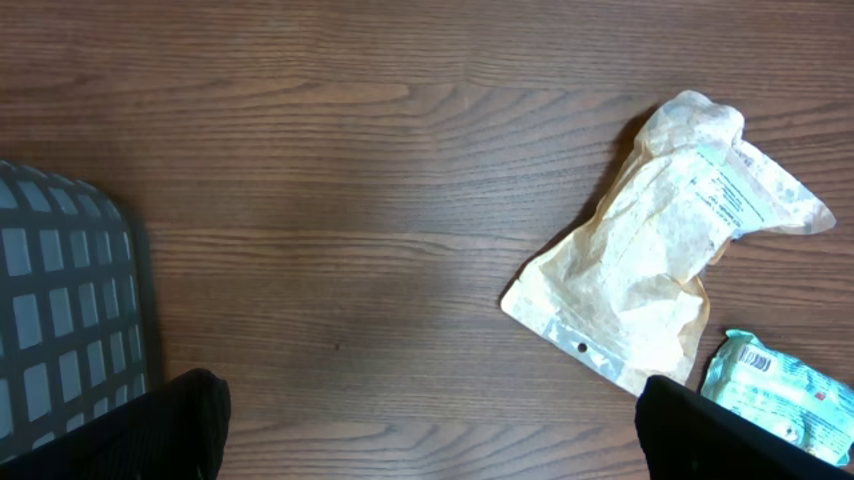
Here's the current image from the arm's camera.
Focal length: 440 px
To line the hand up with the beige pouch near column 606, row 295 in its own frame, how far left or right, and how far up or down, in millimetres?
136 millimetres to the right, 110 millimetres down.
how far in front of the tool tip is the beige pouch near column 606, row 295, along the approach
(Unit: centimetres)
20.8 centimetres.
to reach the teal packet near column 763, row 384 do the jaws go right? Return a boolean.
True
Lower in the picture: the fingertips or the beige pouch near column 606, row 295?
The fingertips.
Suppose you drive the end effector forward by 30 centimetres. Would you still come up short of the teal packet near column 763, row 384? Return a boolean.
False
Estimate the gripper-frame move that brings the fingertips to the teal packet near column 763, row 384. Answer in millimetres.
272 millimetres to the right, 185 millimetres down, 191 millimetres forward.
